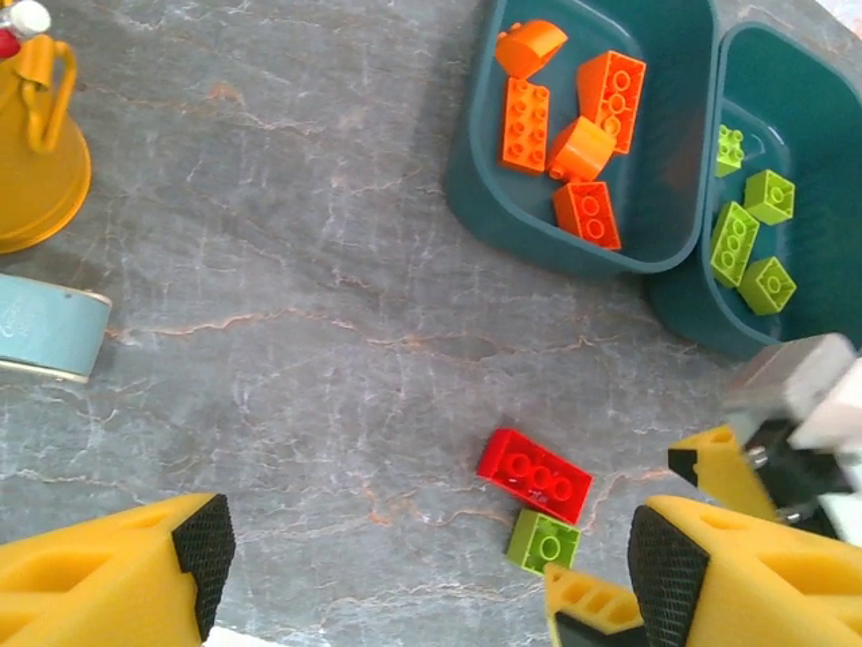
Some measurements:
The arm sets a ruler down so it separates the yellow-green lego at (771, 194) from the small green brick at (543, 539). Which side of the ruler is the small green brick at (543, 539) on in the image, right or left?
left
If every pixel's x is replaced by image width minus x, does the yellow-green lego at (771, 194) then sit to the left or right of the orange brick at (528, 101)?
left
